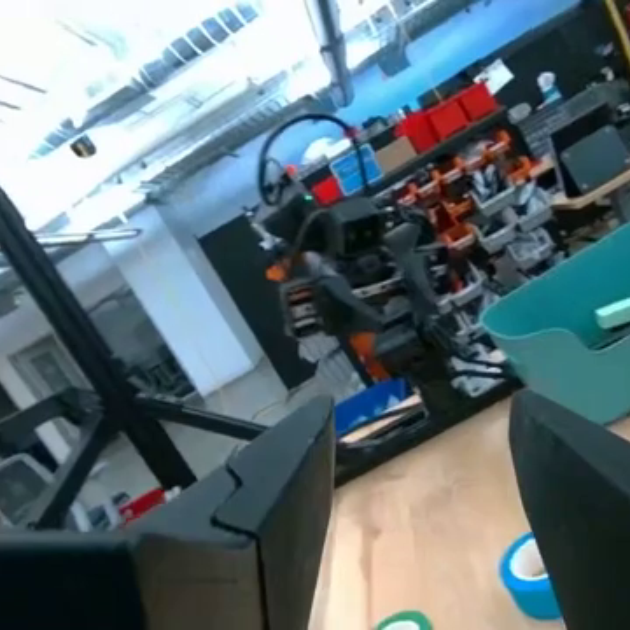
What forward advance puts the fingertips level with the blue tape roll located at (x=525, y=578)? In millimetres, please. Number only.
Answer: 203
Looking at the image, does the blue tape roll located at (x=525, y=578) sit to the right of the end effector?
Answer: yes
